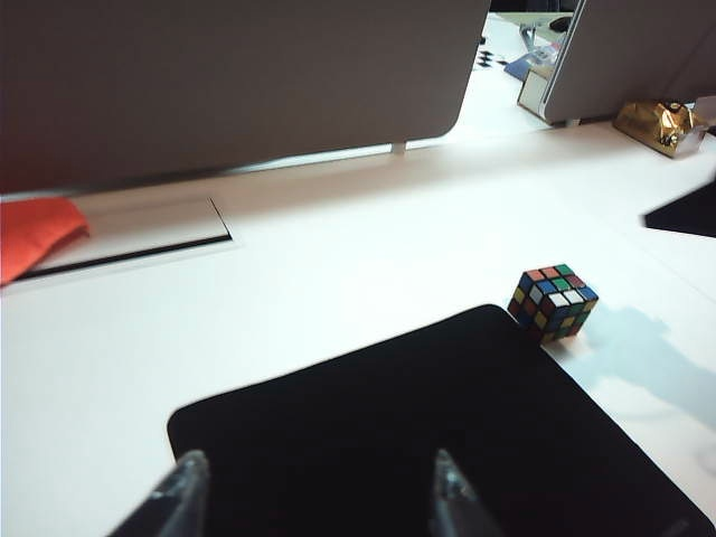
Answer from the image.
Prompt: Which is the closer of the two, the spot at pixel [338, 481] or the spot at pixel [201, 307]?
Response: Of the spot at pixel [201, 307] and the spot at pixel [338, 481], the one nearer the lens is the spot at pixel [338, 481].

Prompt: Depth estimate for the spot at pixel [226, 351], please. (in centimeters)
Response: Looking through the camera, the spot at pixel [226, 351] is about 48.1 cm away.

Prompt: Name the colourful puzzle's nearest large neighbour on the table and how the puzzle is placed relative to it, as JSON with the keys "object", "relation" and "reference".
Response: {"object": "puzzle cube", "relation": "next to", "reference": "flat black panel"}

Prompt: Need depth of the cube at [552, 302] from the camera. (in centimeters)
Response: The range from the camera to the cube at [552, 302] is 51.3 cm.

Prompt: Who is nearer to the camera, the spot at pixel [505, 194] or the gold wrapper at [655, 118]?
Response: Between the spot at pixel [505, 194] and the gold wrapper at [655, 118], the lens is nearest to the spot at pixel [505, 194].

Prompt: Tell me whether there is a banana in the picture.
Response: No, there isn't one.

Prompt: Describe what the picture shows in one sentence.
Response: A white tabletop holds a flat black panel with a Rubik's cube beside it, with grey panels standing behind, a bright orange-red piece of material on the left and a shiny gold item at the far right.

